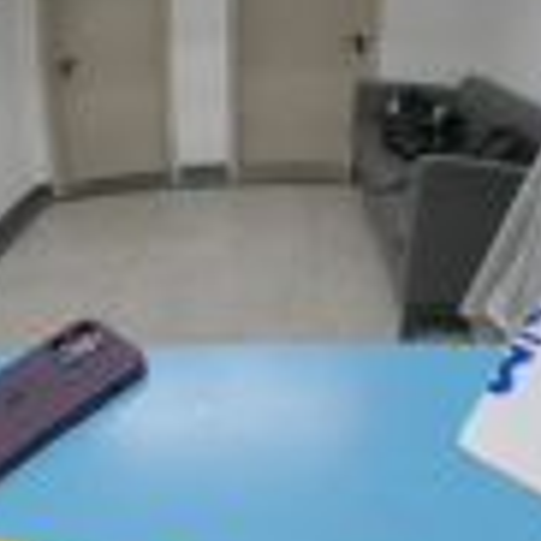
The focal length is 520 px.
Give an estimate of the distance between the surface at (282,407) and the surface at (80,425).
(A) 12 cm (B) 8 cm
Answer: (A)
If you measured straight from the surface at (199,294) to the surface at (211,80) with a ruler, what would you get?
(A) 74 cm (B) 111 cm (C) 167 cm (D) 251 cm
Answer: (C)
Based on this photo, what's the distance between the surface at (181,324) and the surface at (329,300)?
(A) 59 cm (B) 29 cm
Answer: (A)
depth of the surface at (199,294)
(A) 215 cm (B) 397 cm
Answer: (A)
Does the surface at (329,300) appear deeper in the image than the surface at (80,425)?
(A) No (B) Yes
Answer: (B)
